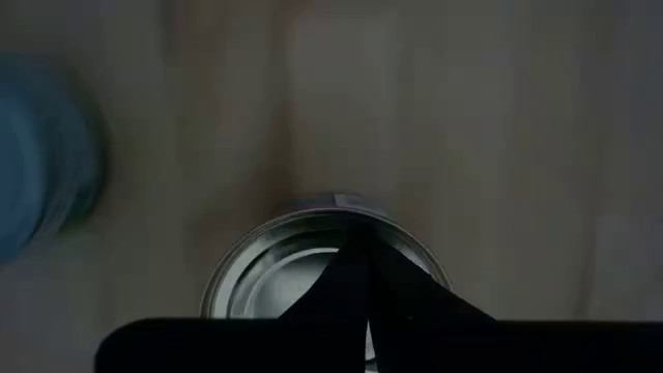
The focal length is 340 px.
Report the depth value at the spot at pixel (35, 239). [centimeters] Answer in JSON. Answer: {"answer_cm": 13}
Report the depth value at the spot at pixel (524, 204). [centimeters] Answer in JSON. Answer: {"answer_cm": 14}
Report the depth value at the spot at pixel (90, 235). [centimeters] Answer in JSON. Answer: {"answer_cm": 13}
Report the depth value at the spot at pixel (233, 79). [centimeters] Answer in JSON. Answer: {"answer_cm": 12}
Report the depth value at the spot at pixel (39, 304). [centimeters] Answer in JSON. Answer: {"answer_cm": 14}
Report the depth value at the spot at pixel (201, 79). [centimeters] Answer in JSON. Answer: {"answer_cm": 12}
